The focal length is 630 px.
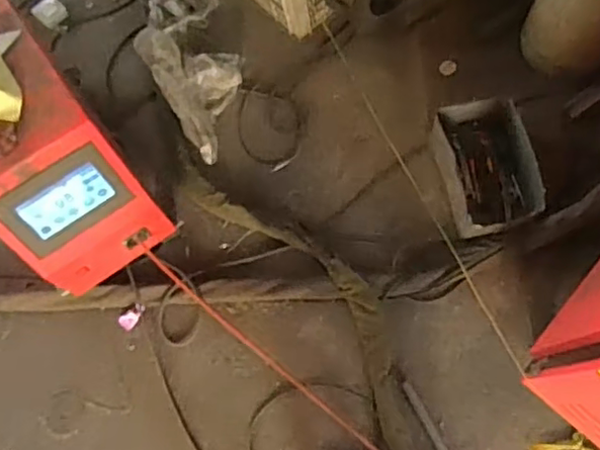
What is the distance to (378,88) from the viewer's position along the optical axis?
5.182ft

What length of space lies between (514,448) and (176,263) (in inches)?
32.59

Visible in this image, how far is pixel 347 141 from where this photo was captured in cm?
152.6

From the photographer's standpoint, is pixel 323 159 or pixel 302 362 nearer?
pixel 302 362

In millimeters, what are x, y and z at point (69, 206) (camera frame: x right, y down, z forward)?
(-427, -36, 1212)

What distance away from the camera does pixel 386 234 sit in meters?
1.430

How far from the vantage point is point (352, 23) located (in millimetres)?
1528

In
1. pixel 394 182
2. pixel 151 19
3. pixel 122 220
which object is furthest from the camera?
pixel 151 19

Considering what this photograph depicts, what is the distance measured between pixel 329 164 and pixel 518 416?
0.706 m

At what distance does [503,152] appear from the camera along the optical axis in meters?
1.422

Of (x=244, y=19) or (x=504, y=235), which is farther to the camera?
(x=244, y=19)

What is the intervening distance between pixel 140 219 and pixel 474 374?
78.1 centimetres

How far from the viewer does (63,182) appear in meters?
1.188

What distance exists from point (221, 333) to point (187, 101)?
0.549 meters

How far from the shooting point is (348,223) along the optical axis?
56.96 inches

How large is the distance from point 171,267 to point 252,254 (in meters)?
0.180

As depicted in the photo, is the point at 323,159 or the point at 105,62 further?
the point at 105,62

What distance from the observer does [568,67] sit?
140.6 centimetres

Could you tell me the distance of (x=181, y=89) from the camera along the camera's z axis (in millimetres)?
1496

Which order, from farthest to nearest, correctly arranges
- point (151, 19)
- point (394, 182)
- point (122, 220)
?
point (151, 19), point (394, 182), point (122, 220)

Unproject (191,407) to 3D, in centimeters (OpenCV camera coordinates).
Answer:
(-22.9, 39.1, 139.2)

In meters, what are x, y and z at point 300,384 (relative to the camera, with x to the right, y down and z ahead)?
(0.004, 0.340, 1.356)

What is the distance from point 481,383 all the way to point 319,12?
96.5 centimetres
